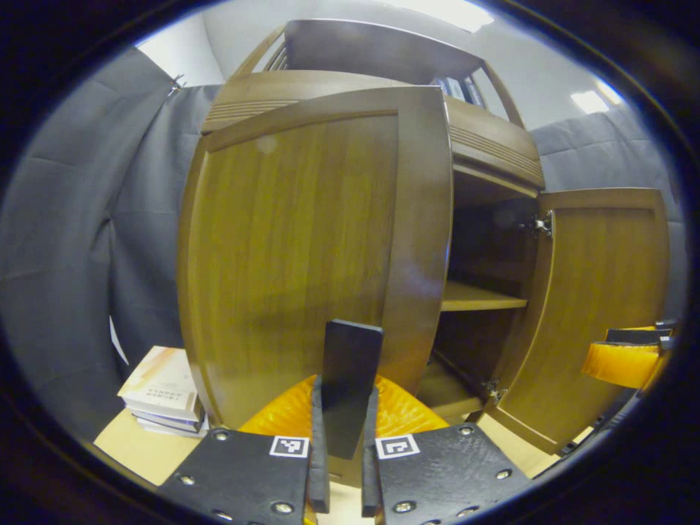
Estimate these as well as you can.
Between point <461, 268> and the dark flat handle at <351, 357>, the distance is 61.8cm.
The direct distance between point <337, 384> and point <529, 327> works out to 43.0cm.
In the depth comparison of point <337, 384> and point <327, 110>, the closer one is point <337, 384>.
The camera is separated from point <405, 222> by 13.4cm.
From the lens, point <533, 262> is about 35.2cm away.
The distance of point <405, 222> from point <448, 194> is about 3.2cm.
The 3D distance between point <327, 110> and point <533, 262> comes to 45.0cm.
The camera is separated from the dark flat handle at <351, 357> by 10.8cm.
